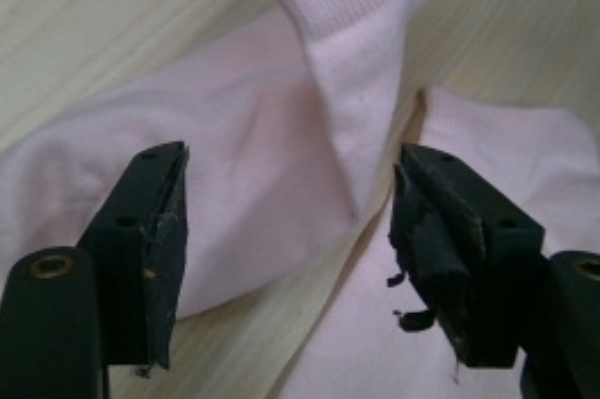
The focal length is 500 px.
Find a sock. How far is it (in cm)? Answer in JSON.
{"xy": [277, 101], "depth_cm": 15.7}
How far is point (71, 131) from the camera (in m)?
0.128
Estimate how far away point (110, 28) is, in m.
0.163
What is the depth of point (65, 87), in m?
0.152
